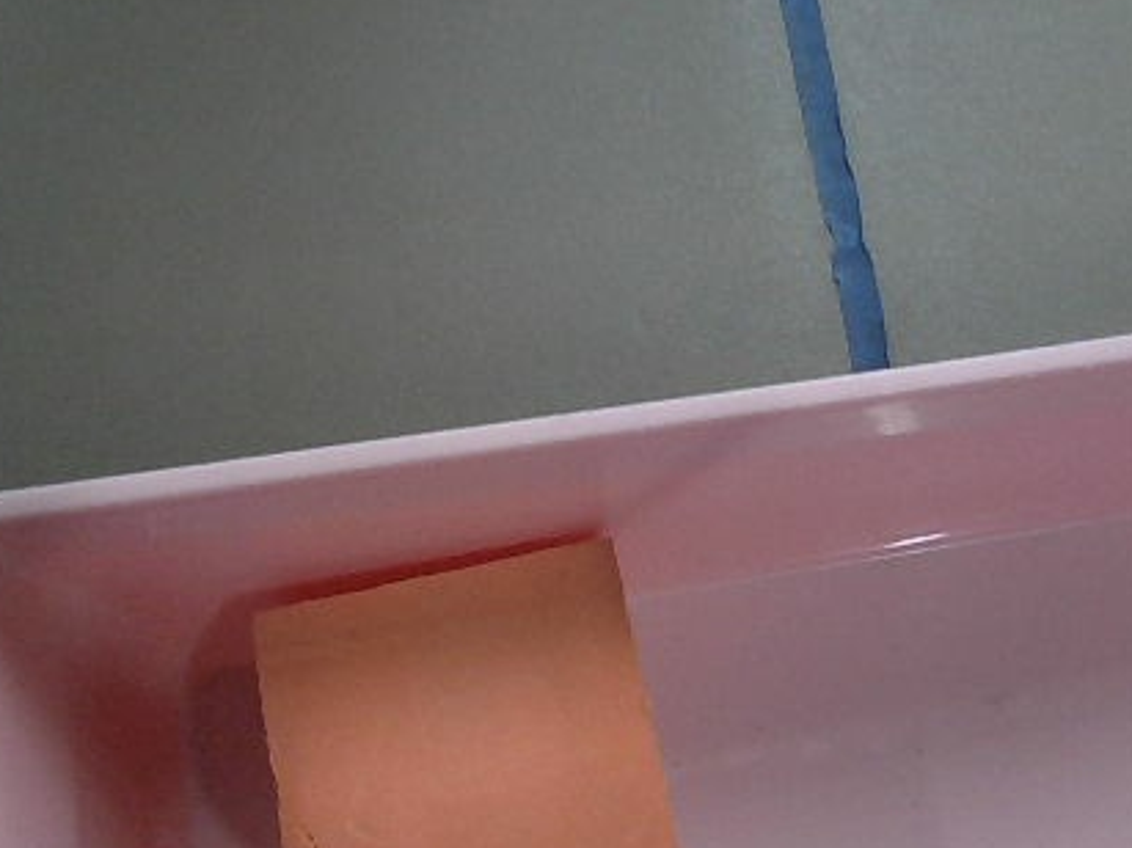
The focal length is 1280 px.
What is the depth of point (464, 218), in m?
0.308
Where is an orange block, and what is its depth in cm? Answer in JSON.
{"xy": [458, 717], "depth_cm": 21.2}
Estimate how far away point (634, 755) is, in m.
0.213
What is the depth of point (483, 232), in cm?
30.7
